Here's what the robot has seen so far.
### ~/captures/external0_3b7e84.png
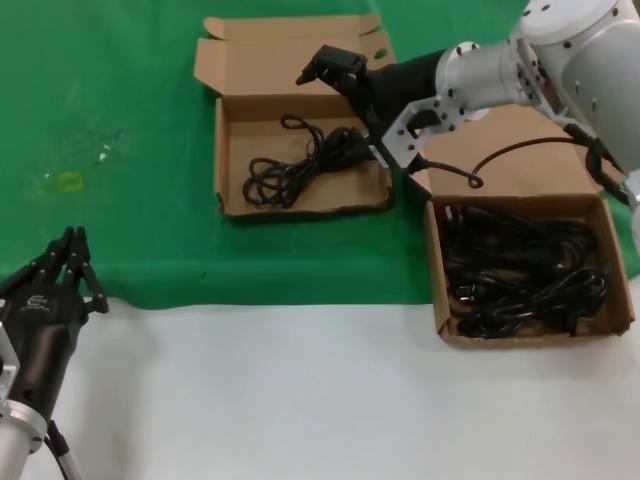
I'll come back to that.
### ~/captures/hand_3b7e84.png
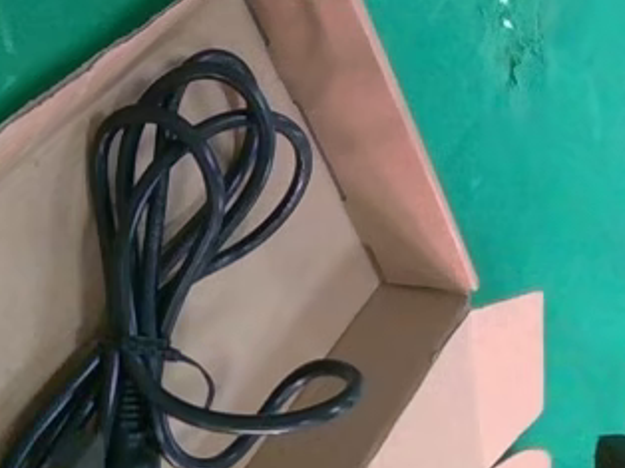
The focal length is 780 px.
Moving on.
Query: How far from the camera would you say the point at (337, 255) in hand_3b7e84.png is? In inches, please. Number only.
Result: 15.4
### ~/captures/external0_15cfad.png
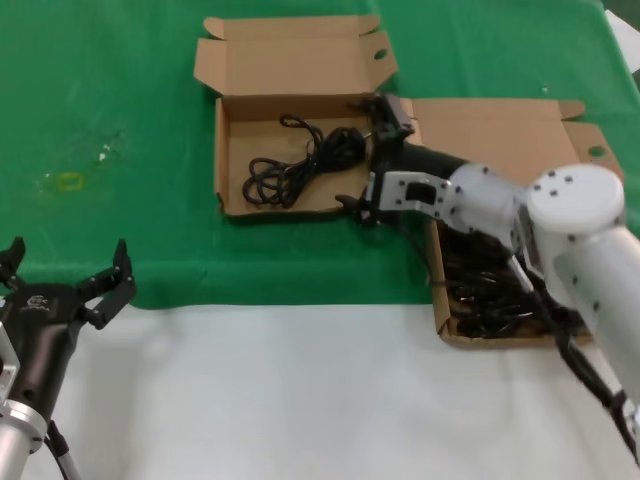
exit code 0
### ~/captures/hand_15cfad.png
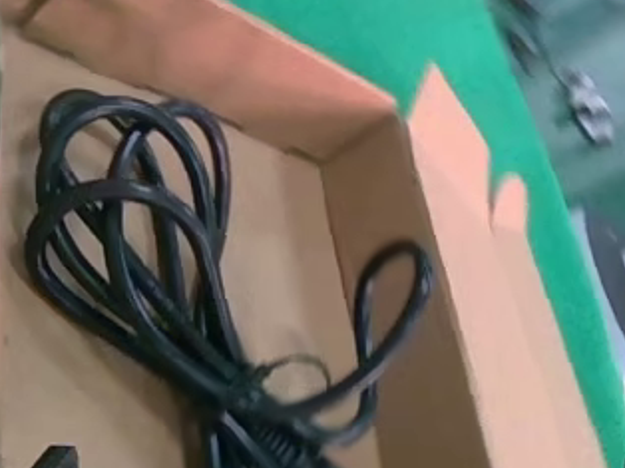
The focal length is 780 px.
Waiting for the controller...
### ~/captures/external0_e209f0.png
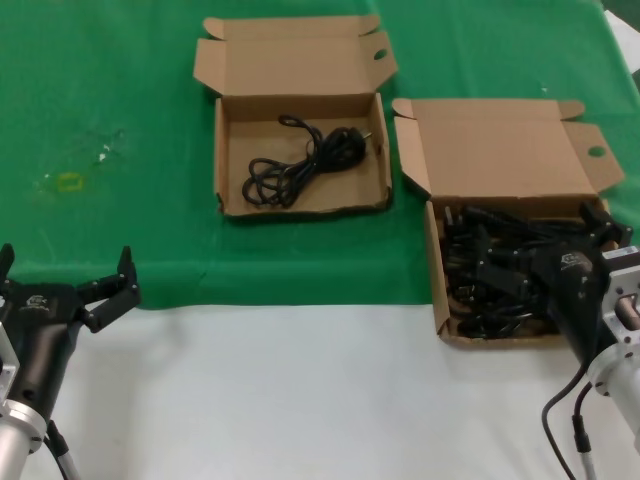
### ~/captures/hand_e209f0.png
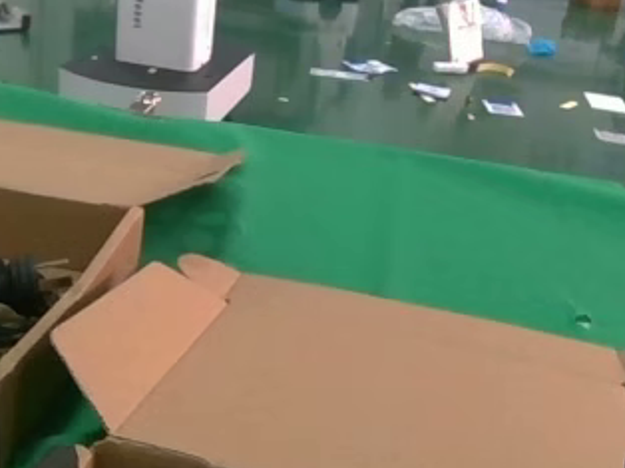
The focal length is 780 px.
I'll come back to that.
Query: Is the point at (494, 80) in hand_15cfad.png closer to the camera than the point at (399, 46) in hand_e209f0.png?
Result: yes
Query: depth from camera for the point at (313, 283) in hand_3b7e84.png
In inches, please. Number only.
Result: 15.0
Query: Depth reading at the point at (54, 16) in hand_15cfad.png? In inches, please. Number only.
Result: 10.7
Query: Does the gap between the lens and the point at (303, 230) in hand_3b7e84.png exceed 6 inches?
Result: yes
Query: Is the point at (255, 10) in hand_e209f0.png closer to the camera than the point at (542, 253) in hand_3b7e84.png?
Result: no
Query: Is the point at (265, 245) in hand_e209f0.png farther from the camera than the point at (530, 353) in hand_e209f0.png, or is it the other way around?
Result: point at (265, 245) in hand_e209f0.png
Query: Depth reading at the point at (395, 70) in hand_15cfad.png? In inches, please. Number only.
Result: 20.9
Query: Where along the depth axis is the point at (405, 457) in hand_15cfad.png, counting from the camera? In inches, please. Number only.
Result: 13.2
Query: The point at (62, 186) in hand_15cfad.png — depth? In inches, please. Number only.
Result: 9.5
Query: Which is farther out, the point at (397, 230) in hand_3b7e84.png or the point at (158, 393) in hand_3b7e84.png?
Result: point at (397, 230) in hand_3b7e84.png
